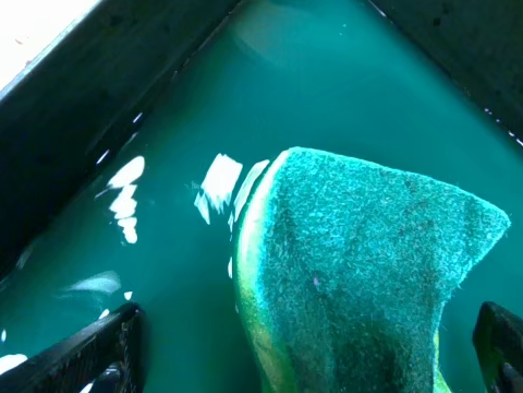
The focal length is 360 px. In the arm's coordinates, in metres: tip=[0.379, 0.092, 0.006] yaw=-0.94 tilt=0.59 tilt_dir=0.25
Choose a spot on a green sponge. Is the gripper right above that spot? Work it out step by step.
Green sponge: pixel (366, 236)
Where the gripper would land: (309, 323)
Error right in the image ≈ 0.011 m
Error up in the image ≈ 0.023 m
Image right, in the arm's axes = (cos(yaw), sin(yaw)) = (cos(-0.94), sin(-0.94)) = (0.590, -0.808)
Image up, in the arm's axes = (-sin(yaw), cos(yaw)) = (0.808, 0.590)
Move = error right × image right + error up × image up = 0.011 × (0.590, -0.808) + 0.023 × (0.808, 0.590) = (0.025, 0.005) m
Goal = tip + move = (0.379, 0.092) + (0.025, 0.005) = (0.404, 0.097) m
Distance to move = √(0.025² + 0.005²) = 0.025 m
Lined up (within 0.02 m)? 0.025 ≥ 0.02, so no
